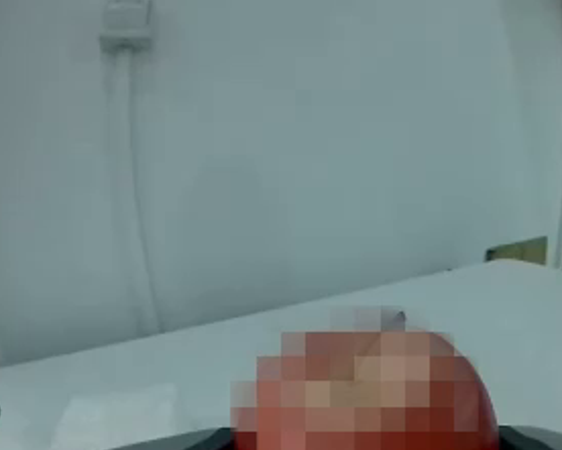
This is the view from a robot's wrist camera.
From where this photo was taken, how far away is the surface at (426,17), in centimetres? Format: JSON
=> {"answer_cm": 70.3}
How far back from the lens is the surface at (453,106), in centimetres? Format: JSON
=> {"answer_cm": 77.6}
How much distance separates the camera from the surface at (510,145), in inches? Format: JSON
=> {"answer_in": 36.3}
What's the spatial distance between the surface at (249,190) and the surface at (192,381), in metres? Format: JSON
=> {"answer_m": 0.352}
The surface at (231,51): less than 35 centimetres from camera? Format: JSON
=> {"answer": false}
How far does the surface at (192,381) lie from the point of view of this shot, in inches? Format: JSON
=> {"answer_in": 13.0}
